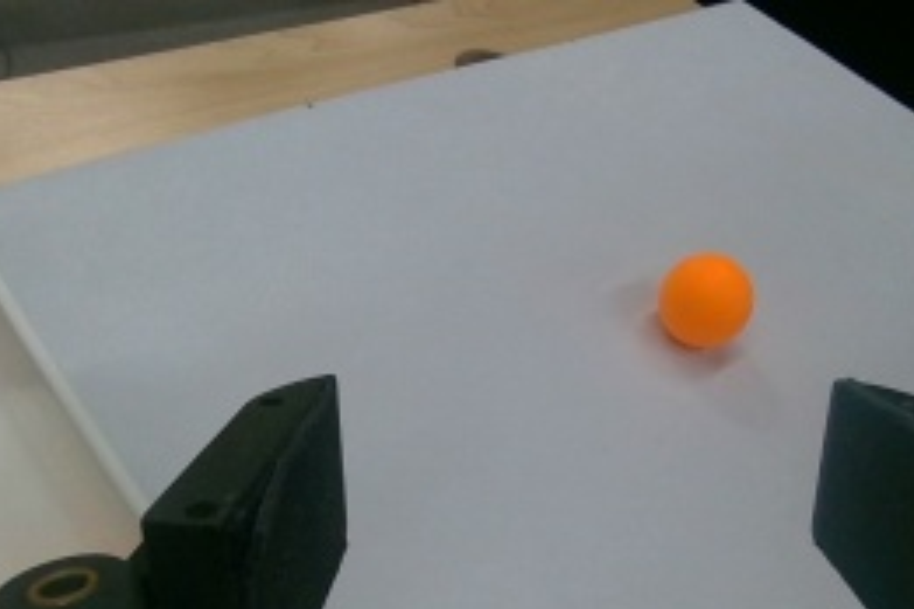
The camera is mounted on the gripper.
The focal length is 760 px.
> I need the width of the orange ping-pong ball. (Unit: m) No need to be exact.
0.04
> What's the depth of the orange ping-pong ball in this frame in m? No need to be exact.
0.32
